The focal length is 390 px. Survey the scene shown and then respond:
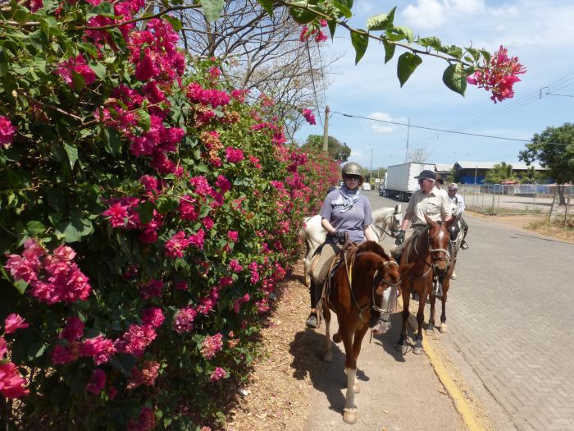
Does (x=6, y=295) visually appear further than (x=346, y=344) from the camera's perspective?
No

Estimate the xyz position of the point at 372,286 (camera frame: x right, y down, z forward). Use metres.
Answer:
(0.83, 0.69, 3.81)

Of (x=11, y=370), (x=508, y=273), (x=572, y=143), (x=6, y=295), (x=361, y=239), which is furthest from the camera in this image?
(x=572, y=143)

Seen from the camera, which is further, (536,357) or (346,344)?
(536,357)

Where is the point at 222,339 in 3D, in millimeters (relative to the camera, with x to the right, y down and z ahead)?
(-582, 1119, 3561)

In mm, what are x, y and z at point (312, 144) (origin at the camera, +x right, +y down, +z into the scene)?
(989, -2822, 15586)

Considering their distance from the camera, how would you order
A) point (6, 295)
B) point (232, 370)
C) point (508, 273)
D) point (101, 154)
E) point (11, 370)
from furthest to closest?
point (508, 273)
point (232, 370)
point (101, 154)
point (6, 295)
point (11, 370)

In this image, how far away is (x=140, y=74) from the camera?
1979 mm

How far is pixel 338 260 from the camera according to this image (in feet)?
15.6

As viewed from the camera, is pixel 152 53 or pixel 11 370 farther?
pixel 152 53

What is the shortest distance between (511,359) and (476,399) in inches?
54.7

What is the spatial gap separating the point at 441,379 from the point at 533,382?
115 centimetres

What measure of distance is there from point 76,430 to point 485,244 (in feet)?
51.4

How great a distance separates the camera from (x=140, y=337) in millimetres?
2064

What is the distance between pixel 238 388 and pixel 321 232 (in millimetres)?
4102

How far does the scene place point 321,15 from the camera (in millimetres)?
1567

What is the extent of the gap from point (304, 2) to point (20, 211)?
139cm

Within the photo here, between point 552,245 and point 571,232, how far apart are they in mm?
3674

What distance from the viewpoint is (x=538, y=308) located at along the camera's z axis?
777 centimetres

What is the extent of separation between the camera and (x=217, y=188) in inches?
116

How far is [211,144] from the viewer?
2713 mm

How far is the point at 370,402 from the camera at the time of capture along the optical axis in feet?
14.4

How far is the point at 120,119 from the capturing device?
1648 millimetres
